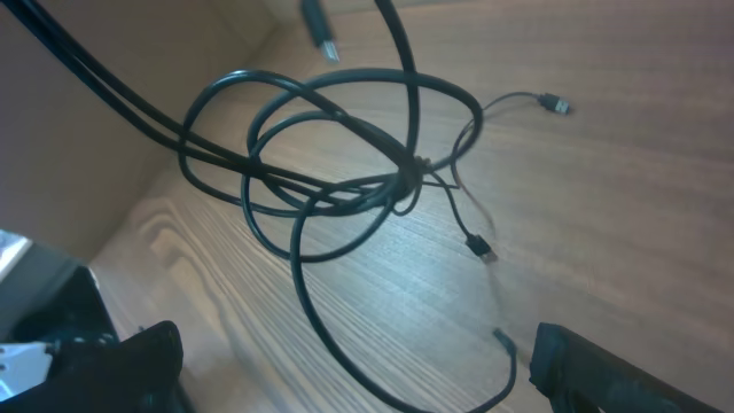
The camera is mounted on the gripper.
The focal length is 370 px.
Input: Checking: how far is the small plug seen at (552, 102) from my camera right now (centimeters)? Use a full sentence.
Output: The small plug seen at (552, 102) appears at a camera distance of 42.5 cm.
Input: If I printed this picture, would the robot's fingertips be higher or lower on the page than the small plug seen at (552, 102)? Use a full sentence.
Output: In the picture, the robot's fingertips appear lower than the small plug seen at (552, 102).
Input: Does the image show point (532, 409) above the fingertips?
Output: No.
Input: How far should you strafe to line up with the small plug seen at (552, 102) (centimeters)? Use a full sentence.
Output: Measured sideways from the fingers, the position of the small plug seen at (552, 102) is 21.5 cm right.
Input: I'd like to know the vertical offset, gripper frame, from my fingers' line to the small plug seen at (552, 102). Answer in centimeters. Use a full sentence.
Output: In the tool frame, the up-or-down offset from the tool line to the small plug seen at (552, 102) is 0.3 cm up.
